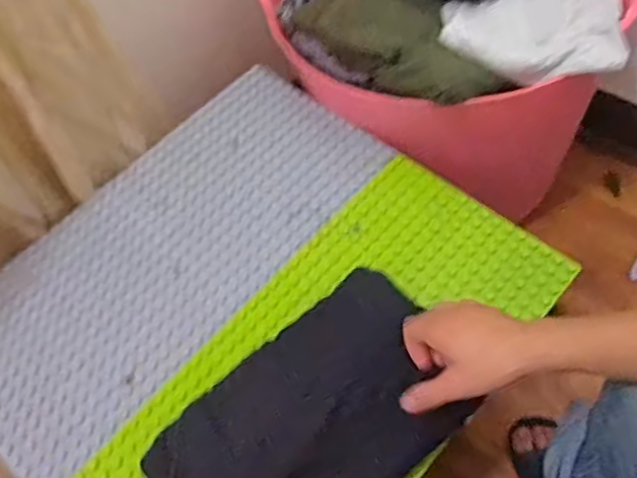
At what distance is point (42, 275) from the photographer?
0.734 metres

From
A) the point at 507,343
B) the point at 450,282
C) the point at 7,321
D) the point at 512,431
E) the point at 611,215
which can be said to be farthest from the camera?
the point at 611,215

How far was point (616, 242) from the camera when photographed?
0.951 m

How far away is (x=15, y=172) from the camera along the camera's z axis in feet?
2.359

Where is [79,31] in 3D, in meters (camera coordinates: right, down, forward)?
(-0.236, -0.209, 0.679)

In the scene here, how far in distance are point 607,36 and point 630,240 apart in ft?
1.428

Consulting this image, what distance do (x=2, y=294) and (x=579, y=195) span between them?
2.642ft

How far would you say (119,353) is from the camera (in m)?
0.679

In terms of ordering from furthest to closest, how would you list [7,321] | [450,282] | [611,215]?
[611,215]
[7,321]
[450,282]

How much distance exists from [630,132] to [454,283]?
1.819ft

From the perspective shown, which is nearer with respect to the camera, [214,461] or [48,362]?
[214,461]

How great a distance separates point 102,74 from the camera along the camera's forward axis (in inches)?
28.61

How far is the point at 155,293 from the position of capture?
70.4cm

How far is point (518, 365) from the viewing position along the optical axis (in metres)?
0.462

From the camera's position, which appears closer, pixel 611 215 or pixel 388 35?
pixel 388 35

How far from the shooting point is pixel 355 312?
22.22 inches

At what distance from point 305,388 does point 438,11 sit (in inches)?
18.55

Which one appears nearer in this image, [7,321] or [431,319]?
[431,319]

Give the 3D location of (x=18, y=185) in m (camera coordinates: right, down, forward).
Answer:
(-0.315, -0.057, 0.728)

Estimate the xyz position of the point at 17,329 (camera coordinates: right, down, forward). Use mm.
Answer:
(-309, 95, 713)

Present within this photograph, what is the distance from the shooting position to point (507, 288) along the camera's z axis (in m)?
0.620

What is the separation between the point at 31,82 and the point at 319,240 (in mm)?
320

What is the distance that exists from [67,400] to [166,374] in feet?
0.332
